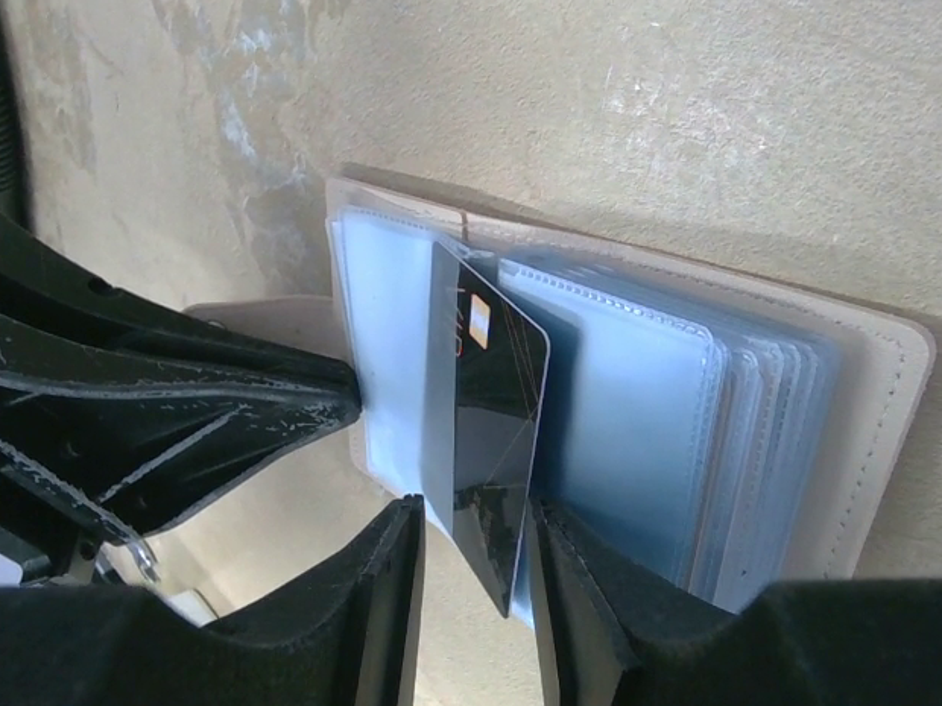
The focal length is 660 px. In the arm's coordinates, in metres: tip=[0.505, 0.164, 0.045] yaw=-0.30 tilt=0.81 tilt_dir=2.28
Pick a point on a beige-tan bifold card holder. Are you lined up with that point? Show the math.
Beige-tan bifold card holder: pixel (606, 375)
Where the gripper would land, going straight down: (500, 465)
Gap right in the picture ≈ 0.025 m
Gap up in the picture ≈ 0.030 m
Picture right, in the arm's axes = (cos(yaw), sin(yaw)) = (cos(-0.30), sin(-0.30)) = (0.955, -0.296)
Picture up, in the arm's axes = (-sin(yaw), cos(yaw)) = (0.296, 0.955)
Move = gap right × picture right + gap up × picture up = 0.025 × (0.955, -0.296) + 0.030 × (0.296, 0.955) = (0.033, 0.021) m
New position = tip + move = (0.505, 0.164) + (0.033, 0.021) = (0.538, 0.185) m
Distance to move = √(0.033² + 0.021²) = 0.039 m
Lined up (within 0.02 m)? 0.039 ≥ 0.02, so no
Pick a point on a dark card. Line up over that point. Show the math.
Dark card: pixel (500, 336)
Where the gripper would land, going straight down: (500, 465)
Gap right in the picture ≈ -0.002 m
Gap up in the picture ≈ 0.031 m
Picture right, in the arm's axes = (cos(yaw), sin(yaw)) = (cos(-0.30), sin(-0.30)) = (0.955, -0.296)
Picture up, in the arm's axes = (-sin(yaw), cos(yaw)) = (0.296, 0.955)
Move = gap right × picture right + gap up × picture up = -0.002 × (0.955, -0.296) + 0.031 × (0.296, 0.955) = (0.007, 0.030) m
New position = tip + move = (0.505, 0.164) + (0.007, 0.030) = (0.512, 0.194) m
Distance to move = √(0.007² + 0.030²) = 0.031 m
Lined up to begin with (within 0.02 m)? 0.031 ≥ 0.02, so no
